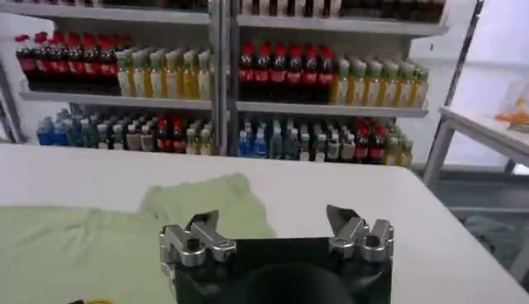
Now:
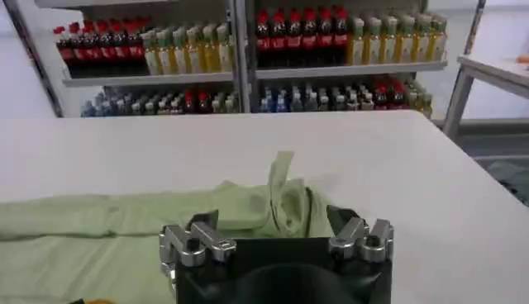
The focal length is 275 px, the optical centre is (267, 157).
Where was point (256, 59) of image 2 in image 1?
[237, 90]
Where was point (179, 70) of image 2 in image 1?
[154, 94]
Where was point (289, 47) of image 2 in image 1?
[273, 81]
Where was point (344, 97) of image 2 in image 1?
[325, 137]
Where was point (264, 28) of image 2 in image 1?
[248, 59]
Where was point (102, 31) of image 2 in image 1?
[73, 45]
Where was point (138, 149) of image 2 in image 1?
[76, 197]
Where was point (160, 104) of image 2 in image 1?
[130, 127]
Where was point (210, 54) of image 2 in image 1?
[189, 81]
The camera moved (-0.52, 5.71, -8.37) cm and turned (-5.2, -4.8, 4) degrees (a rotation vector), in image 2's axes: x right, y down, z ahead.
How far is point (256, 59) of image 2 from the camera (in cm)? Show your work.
In image 1: (237, 90)
Lens distortion: small
With the camera's turn undone = (237, 90) rotated by (5.2, 4.8, -4) degrees = (254, 65)
Disparity in y = 65 - 59 = 6 px, too small to triangulate
Estimated depth ≈ 129.9 cm
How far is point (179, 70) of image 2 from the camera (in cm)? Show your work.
In image 1: (154, 94)
Lens distortion: small
With the camera's turn undone = (154, 94) rotated by (5.2, 4.8, -4) degrees = (173, 77)
Disparity in y = 77 - 70 = 7 px, too small to triangulate
Estimated depth ≈ 134.9 cm
